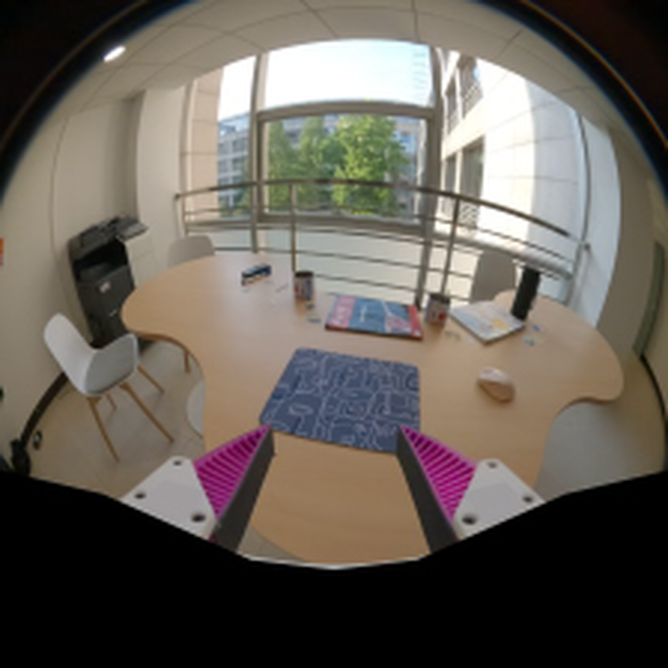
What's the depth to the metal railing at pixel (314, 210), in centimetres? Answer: 202.7 centimetres
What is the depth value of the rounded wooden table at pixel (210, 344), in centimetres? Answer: 66.4 centimetres
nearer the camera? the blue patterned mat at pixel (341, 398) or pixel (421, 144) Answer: the blue patterned mat at pixel (341, 398)
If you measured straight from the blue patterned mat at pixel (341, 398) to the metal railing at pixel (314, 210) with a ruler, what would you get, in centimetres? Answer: 191.2 centimetres
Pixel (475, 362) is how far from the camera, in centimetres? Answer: 62.4 centimetres
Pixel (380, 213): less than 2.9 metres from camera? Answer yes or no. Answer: yes
